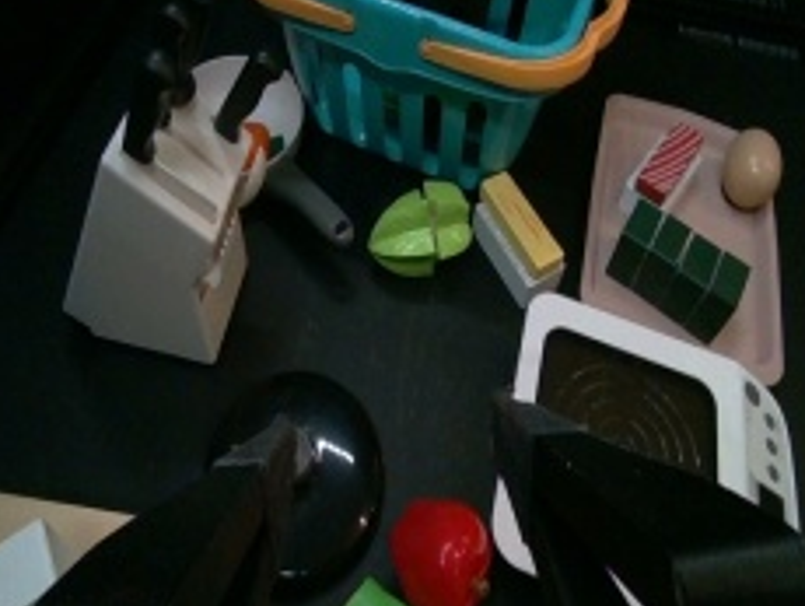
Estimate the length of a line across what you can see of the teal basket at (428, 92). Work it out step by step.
Physical span ~ 22.4 cm
Edge pixels: (288, 40), (607, 40)
Span in the image = 607 - 288 = 319 px
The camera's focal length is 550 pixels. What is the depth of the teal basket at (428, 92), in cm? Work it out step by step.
Depth = focal length * physical span / span in the image = 550 * 22.4 / 319 = 38.6 cm
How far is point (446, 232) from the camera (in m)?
0.40
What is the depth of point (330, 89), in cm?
42.8
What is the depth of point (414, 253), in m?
0.39
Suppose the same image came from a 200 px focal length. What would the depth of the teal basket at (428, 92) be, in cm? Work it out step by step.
Depth = focal length * physical span / span in the image = 200 * 22.4 / 319 = 14.0 cm
